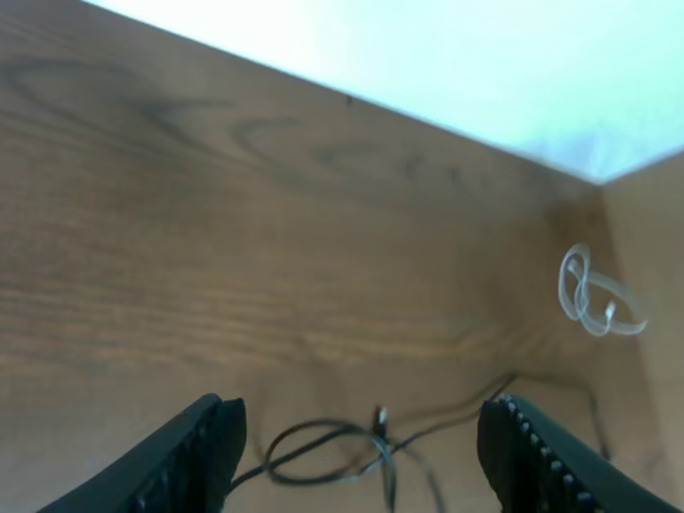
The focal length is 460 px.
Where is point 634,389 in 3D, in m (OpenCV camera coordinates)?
(0.535, 0.243, 0.814)

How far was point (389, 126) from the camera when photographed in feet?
2.128

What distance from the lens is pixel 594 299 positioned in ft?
2.701

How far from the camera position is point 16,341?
1.151 ft

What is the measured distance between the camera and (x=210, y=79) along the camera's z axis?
50.9cm

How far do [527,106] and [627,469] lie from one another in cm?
60.8

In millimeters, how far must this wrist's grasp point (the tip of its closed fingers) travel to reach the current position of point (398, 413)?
449

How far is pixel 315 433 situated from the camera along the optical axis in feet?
1.498

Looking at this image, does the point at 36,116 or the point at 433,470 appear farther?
the point at 433,470

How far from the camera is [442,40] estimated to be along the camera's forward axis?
0.539m

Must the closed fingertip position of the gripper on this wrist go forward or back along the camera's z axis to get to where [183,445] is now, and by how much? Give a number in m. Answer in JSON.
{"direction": "back", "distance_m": 0.027}

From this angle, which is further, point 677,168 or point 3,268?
point 677,168

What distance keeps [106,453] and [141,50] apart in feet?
1.238

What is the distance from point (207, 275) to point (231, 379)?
0.099 m

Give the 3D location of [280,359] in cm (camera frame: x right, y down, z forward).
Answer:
(-6.0, 10.2, 45.9)

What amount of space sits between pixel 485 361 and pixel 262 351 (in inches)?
12.64

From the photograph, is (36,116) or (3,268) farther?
(36,116)

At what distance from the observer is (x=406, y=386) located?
0.533 meters

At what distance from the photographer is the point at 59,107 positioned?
41.5 cm

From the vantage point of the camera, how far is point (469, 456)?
55.5 centimetres

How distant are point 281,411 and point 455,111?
0.486 meters

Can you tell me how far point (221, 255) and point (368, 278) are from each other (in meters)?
0.177

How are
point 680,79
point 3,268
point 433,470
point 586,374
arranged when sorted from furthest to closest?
1. point 586,374
2. point 680,79
3. point 433,470
4. point 3,268

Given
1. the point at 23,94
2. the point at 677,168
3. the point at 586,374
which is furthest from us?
the point at 677,168

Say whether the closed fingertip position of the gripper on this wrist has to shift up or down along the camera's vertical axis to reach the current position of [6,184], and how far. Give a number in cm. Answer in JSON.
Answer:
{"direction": "up", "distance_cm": 9.1}

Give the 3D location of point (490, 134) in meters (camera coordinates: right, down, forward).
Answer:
(0.245, -0.200, 0.747)

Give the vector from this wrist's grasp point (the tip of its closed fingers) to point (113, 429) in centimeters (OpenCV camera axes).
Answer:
(-18.2, 10.1, 27.2)
